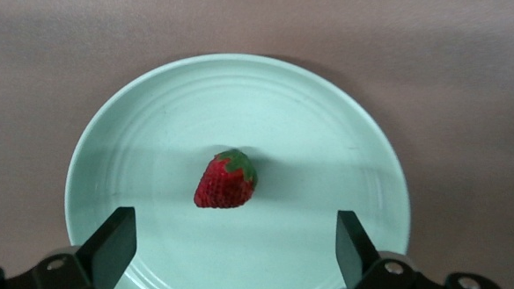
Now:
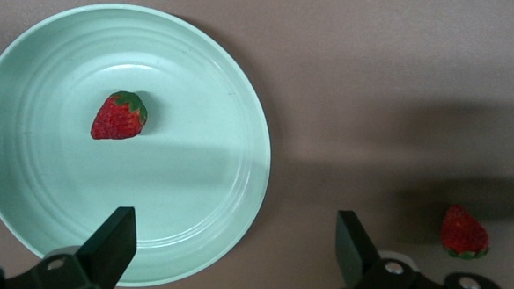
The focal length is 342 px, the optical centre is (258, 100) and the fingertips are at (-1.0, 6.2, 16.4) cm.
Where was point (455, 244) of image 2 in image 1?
out of view
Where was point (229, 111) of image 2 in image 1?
[349, 167]
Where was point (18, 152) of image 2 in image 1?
[108, 216]
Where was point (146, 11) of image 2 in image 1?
[254, 60]
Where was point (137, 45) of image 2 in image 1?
[241, 94]
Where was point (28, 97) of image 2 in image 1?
[117, 155]
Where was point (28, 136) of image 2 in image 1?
[118, 198]
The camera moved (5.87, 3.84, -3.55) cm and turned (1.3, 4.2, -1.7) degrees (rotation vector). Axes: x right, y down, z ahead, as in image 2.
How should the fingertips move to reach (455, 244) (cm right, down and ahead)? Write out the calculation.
Same point in image 1: out of view, so can't triangulate
Depth by eye ≈ 24.2 cm
Right of the camera ≈ 14.1 cm
Down from the camera ≈ 10.4 cm
From the fingertips = (right, down, depth) - fingertips = (14.1, 10.4, 24.2) - (-1.0, 6.2, 16.4) = (15.1, 4.2, 7.8) cm
Between the fingers? no
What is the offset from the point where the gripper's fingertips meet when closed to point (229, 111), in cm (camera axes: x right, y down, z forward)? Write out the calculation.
Same point in image 1: (349, 167)
Lens distortion: small
Corrected for the turn = (349, 167) rotated by (-1.3, -4.2, 1.7) degrees = (321, 176)
Shift in x = 321 - 229 = 92 px
Pixels from centre = 321 - 258 = 63 px
Depth = (focal length * move right - pixels from centre * move ahead) / shift = (342 * 5.87 - 63 * (-3.55)) / 92 = (2007.54 - (-223.65)) / 92 = 2231.19 / 92 = 24.3 cm
Right of the camera = (x - centre x) * depth / focal length = (229 - 258) * 24.3 / 342 = -2.1 cm
Down from the camera = (y - centre y) * depth / focal length = (111 - 100) * 24.3 / 342 = 0.8 cm
From the fingertips = (right, down, depth) - fingertips = (-2.1, 0.8, 24.3) - (-1.0, 6.2, 16.4) = (-1.1, -5.4, 7.9) cm
Between the fingers? no
